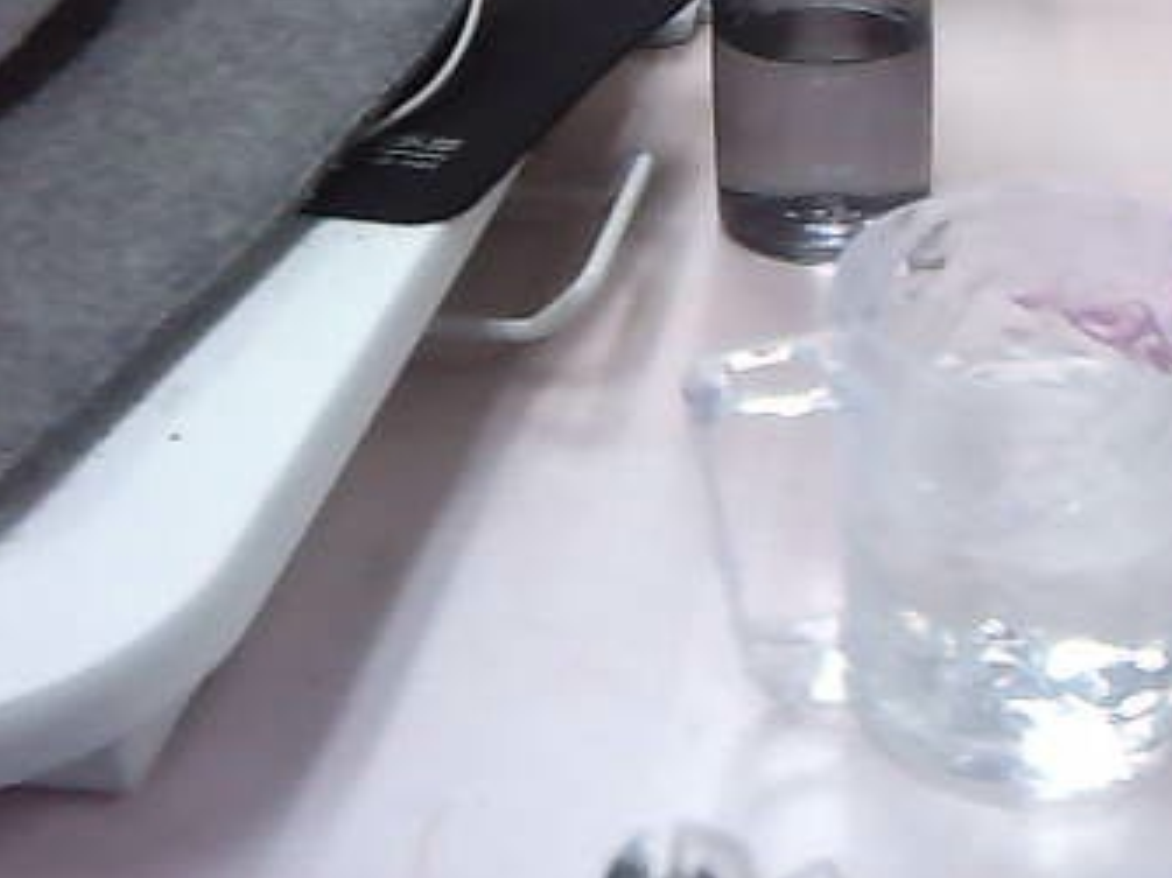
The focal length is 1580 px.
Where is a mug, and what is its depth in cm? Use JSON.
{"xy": [981, 571], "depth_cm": 28.6}
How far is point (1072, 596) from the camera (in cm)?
28.6
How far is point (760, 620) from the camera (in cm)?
35.7
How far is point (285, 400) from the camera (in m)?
0.333
